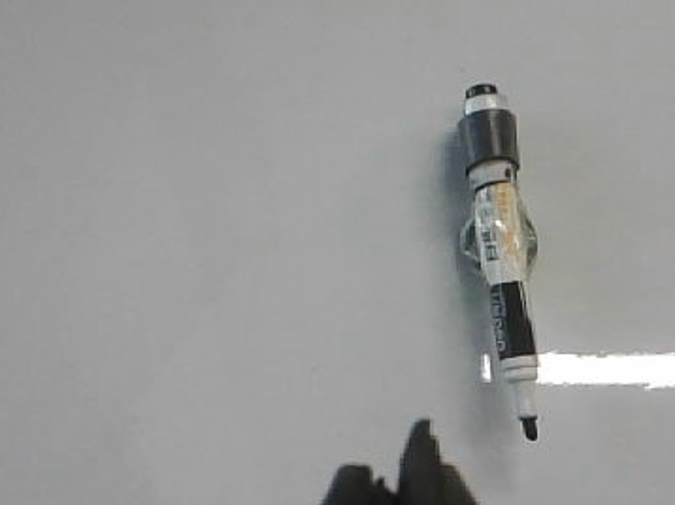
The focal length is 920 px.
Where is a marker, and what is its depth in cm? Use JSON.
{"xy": [498, 230], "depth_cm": 34.5}
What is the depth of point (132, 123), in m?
0.379
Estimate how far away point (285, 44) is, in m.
0.383
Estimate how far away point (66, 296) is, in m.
0.369
